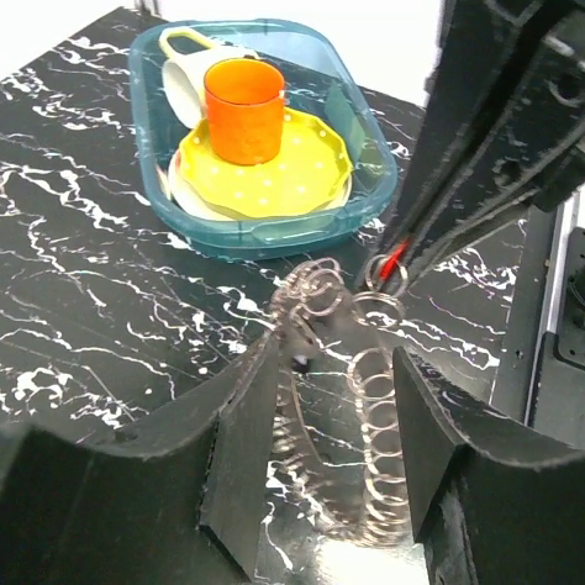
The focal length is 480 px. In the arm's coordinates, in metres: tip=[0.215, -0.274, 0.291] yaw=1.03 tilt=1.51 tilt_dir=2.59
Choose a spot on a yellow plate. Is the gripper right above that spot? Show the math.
Yellow plate: pixel (306, 177)
Spot straight below the gripper: (298, 531)
Gap right in the picture ≈ -0.015 m
Gap up in the picture ≈ 0.372 m
Picture right, in the arm's axes = (cos(yaw), sin(yaw)) = (cos(1.03), sin(1.03)) = (0.515, 0.857)
Picture up, in the arm's axes = (-sin(yaw), cos(yaw)) = (-0.857, 0.515)
Move = gap right * picture right + gap up * picture up = -0.015 * (0.515, 0.857) + 0.372 * (-0.857, 0.515) = (-0.327, 0.179) m
Target = tip + move = (0.215, -0.274) + (-0.327, 0.179) = (-0.112, -0.095) m
Distance to move = sqrt((-0.327)^2 + 0.179^2) = 0.373 m
Lined up (within 0.02 m)? 0.373 >= 0.02, so no
